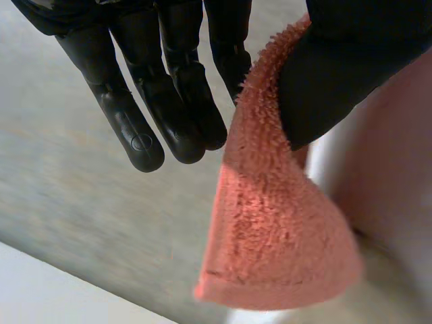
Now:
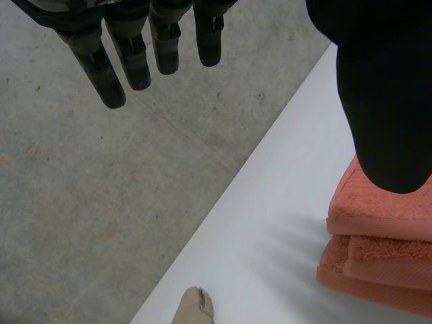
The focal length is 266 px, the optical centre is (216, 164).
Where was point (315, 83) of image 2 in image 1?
out of view
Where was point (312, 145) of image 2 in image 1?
out of view
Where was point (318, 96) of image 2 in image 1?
out of view
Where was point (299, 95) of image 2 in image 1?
out of view
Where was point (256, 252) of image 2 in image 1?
out of view
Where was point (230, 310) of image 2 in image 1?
out of view
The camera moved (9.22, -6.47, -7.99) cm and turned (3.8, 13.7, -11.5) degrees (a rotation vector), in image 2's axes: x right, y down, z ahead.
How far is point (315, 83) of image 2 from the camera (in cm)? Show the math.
Match in image 1: out of view, so can't triangulate
Depth ≈ 65.0 cm
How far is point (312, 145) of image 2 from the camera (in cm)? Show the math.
Match in image 1: out of view, so can't triangulate
Depth ≈ 43.2 cm
